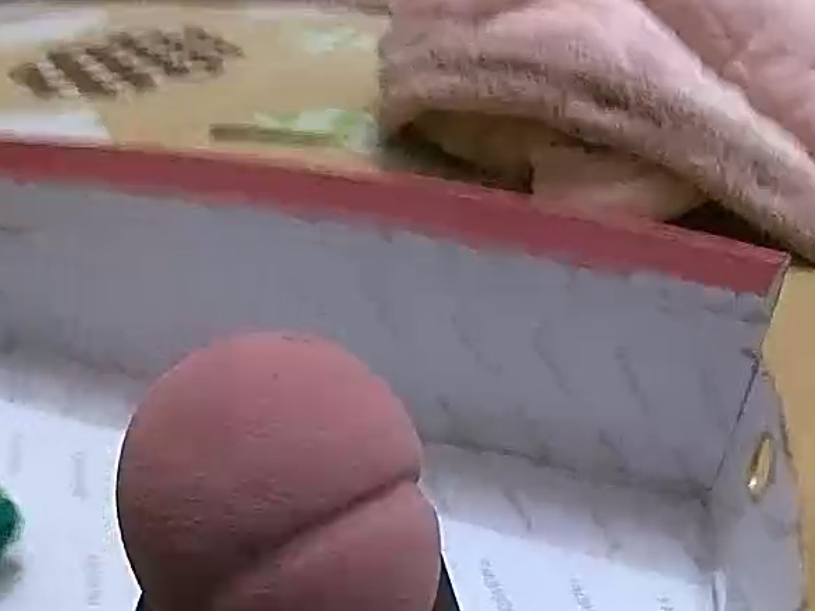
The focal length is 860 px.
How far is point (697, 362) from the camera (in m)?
0.229
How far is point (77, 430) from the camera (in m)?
0.292
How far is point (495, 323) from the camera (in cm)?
25.3
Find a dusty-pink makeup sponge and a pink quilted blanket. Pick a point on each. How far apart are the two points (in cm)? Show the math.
Dusty-pink makeup sponge: at (276, 518), depth ≈ 8.7 cm
Pink quilted blanket: at (639, 34), depth ≈ 43.8 cm
Gap in the image plane ≈ 27.7 cm
Depth gap = 43.8 − 8.7 = 35.1 cm
Distance = √(gap in the image plane² + depth gap²) = √(27.7² + 35.1²) = 44.7 cm
